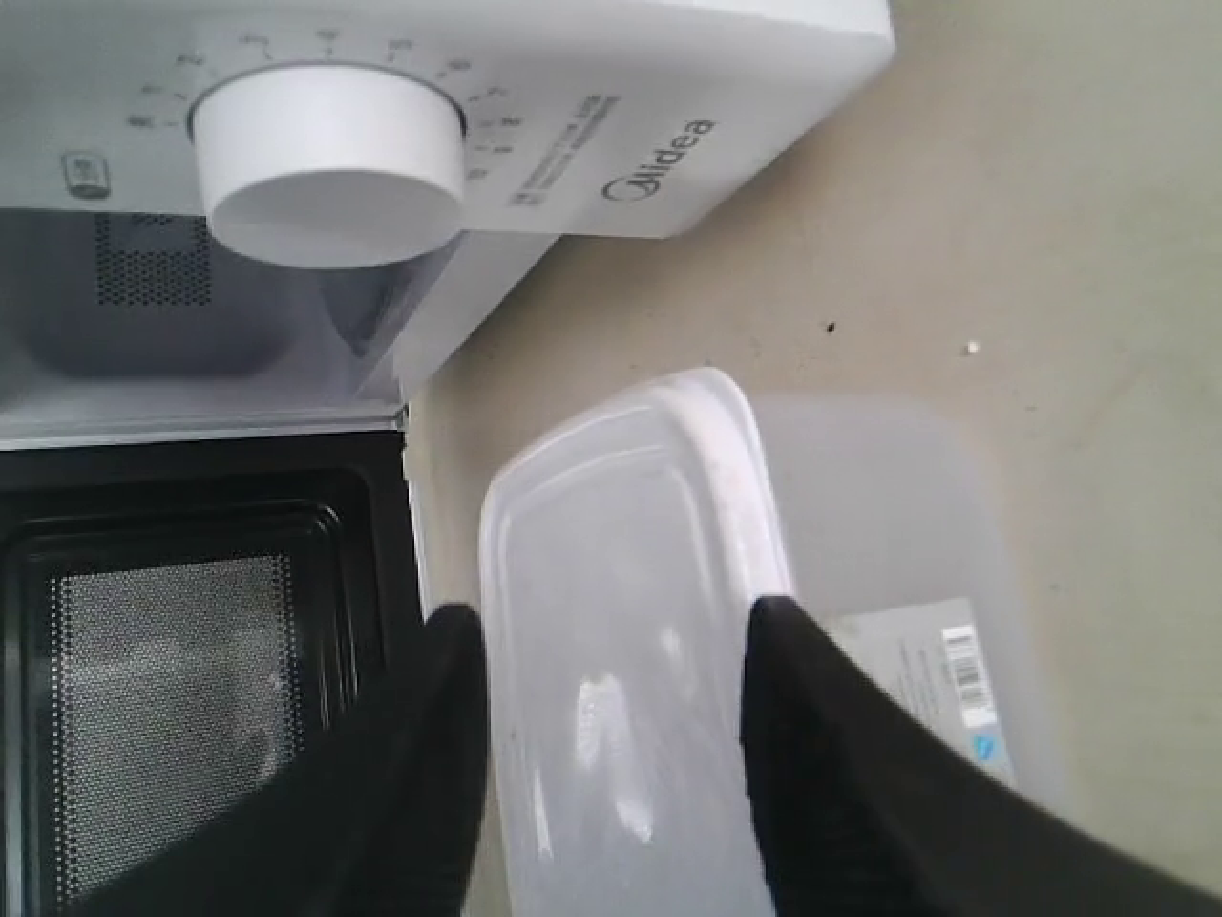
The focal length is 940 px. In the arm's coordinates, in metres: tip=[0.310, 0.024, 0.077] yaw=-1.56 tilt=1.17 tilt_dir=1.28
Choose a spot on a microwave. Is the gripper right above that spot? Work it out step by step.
Microwave: at (270, 205)
Spot straight below the gripper: (1103, 600)
Gap right in the image ≈ -0.061 m
Gap up in the image ≈ 0.063 m
Image right, in the arm's axes = (cos(yaw), sin(yaw)) = (cos(-1.56), sin(-1.56)) = (0.011, -1.000)
Image up, in the arm's axes = (-sin(yaw), cos(yaw)) = (1.000, 0.011)
Move = gap right · image right + gap up · image up = -0.061 · (0.011, -1.000) + 0.063 · (1.000, 0.011) = (0.062, 0.062) m
Target = tip + move = (0.310, 0.024) + (0.062, 0.062) = (0.372, 0.086) m
Distance to move = √(0.062² + 0.062²) = 0.088 m
Lined up (within 0.02 m)? 0.088 ≥ 0.02, so no
